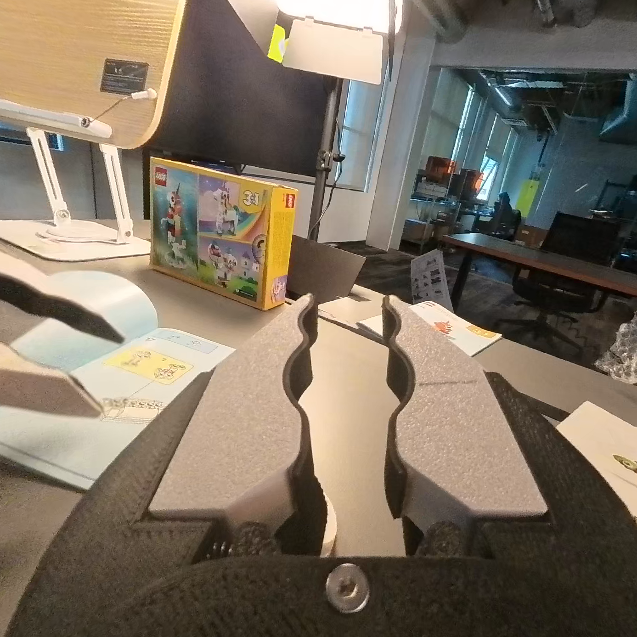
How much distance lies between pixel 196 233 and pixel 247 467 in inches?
17.40

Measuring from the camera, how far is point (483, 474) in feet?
0.21

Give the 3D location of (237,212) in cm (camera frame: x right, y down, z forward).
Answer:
(-8.8, -11.8, 43.2)

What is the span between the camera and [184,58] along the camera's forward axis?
151.7 cm

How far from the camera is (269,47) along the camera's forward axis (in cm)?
64.6

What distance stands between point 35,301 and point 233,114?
177.0 centimetres

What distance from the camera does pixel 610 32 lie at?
352.9 centimetres

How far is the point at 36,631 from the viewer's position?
0.170 feet

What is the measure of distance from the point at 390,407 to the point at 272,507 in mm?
239

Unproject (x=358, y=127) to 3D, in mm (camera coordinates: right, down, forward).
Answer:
(550, -2442, 4810)

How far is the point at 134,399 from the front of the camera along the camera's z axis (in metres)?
0.26

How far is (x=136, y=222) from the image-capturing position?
0.78m

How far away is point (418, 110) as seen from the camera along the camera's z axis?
4.84 meters

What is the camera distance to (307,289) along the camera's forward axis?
0.58m

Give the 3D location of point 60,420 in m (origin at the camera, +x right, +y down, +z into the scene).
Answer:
(-0.152, 0.062, 0.234)

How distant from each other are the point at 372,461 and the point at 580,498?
186 mm

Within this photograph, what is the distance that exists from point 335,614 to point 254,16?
2.406ft

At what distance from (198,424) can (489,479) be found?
60 millimetres
